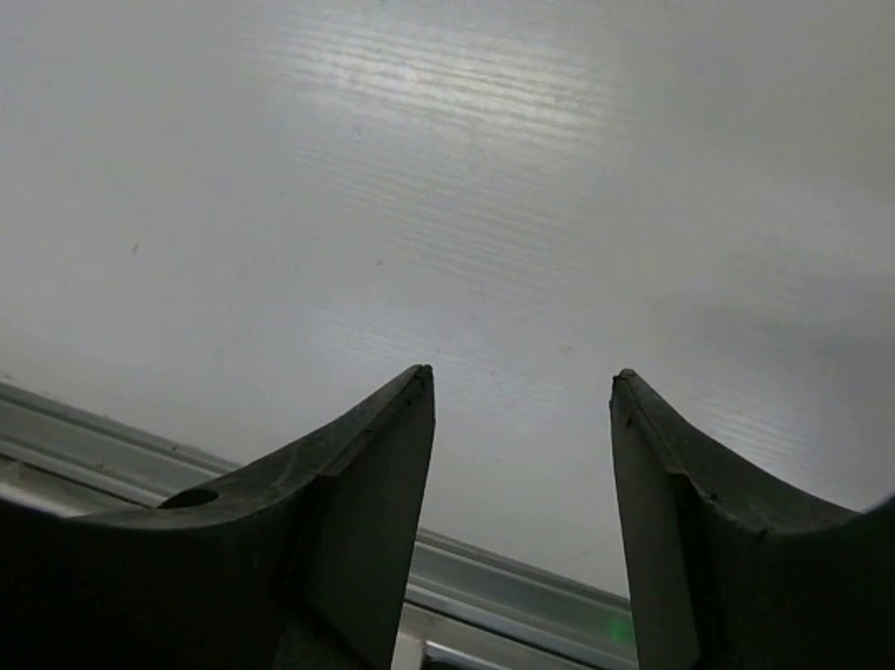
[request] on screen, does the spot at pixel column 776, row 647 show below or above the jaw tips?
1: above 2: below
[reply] 2
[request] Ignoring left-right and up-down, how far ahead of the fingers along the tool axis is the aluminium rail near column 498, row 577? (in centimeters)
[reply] 2.6 centimeters.
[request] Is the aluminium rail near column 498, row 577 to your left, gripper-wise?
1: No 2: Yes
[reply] 2
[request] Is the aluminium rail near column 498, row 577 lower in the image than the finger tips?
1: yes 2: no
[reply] 1
